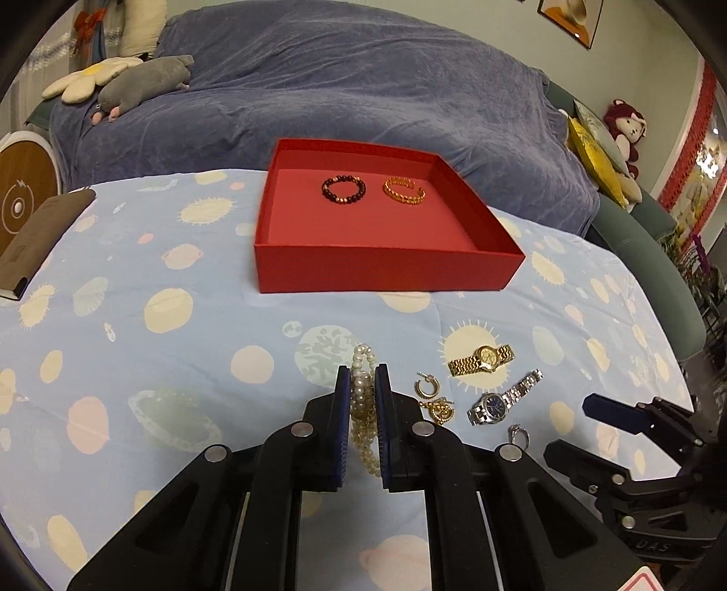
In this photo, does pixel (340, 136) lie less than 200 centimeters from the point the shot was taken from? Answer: Yes
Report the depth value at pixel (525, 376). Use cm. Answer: 21.4 centimeters or so.
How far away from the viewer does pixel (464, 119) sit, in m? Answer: Its depth is about 0.855 meters.
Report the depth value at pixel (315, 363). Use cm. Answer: That's 18.6 centimeters.
